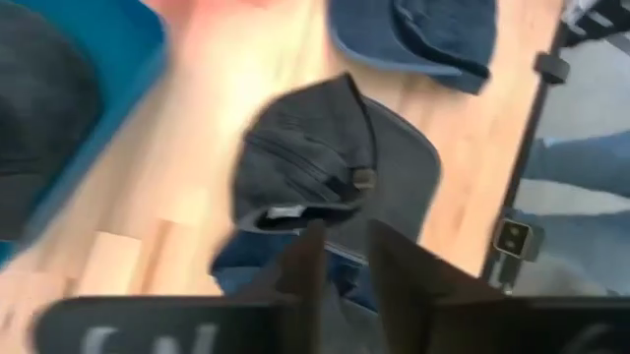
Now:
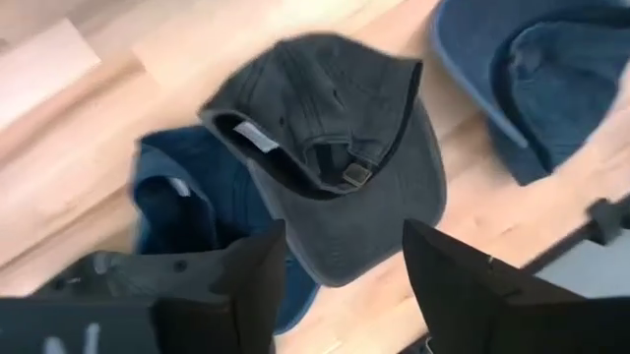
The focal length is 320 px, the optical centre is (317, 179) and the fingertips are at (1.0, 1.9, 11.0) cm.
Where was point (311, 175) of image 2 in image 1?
[337, 206]
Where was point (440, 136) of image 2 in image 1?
[396, 105]
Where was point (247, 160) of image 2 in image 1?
[293, 231]
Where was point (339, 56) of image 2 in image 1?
[289, 110]
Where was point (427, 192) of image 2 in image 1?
[420, 153]
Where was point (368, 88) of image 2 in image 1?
[325, 114]
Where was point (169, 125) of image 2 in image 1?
[219, 241]
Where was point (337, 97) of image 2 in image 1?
[311, 140]
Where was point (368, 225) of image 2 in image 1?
[398, 204]
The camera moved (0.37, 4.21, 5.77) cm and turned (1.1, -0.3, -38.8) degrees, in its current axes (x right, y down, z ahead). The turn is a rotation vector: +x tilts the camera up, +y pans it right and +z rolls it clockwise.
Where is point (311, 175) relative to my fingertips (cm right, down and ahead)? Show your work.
In image 1: (337, 206)
Lens distortion: small
Without the rotation = (337, 206) rotated by (-1.1, 0.3, 38.8) degrees = (315, 219)
Shift in y = 219 - 175 = 44 px
Pixels from centre = 219 - 179 = 40 px
Depth = (focal length * move down - pixels from centre * move ahead) / shift = (320 * 4.21 - 40 * 5.77) / 44 = (1347.2 - 230.8) / 44 = 1116.4 / 44 = 25.4 cm
Right of the camera = (x - centre x) * depth / focal length = (311 - 317) * 25.4 / 320 = -0.5 cm
Down from the camera = (y - centre y) * depth / focal length = (175 - 179) * 25.4 / 320 = -0.3 cm
Offset = (right, down, depth) - fingertips = (-0.5, -0.3, 25.4) - (1.0, 1.9, 11.0) = (-1.5, -2.2, 14.4) cm
Is that point where the fingertips would close? no
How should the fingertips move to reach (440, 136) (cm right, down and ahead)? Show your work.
In image 1: (396, 105)
Lens distortion: small
Without the rotation = (396, 105) rotated by (-1.1, 0.3, 38.8) degrees = (424, 177)
Shift in y = 177 - 136 = 41 px
Pixels from centre = 177 - 179 = -2 px
Depth = (focal length * move down - pixels from centre * move ahead) / shift = (320 * 4.21 - (-2) * 5.77) / 41 = (1347.2 - (-11.54)) / 41 = 1358.74 / 41 = 33.1 cm
Right of the camera = (x - centre x) * depth / focal length = (440 - 317) * 33.1 / 320 = 12.7 cm
Down from the camera = (y - centre y) * depth / focal length = (136 - 179) * 33.1 / 320 = -4.4 cm
Offset = (right, down, depth) - fingertips = (12.7, -4.4, 33.1) - (1.0, 1.9, 11.0) = (11.7, -6.3, 22.1) cm
Is that point where the fingertips would close? no
